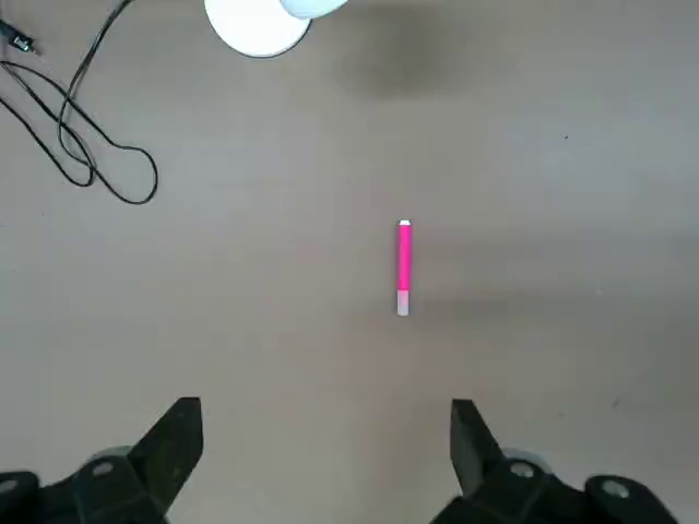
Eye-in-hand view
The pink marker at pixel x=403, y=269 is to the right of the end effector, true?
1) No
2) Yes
2)

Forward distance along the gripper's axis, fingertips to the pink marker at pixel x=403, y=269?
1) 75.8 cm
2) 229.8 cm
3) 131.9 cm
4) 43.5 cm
4)

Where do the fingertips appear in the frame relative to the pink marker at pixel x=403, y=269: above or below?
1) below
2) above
1)

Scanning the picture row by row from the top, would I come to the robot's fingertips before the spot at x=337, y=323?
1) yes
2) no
2)

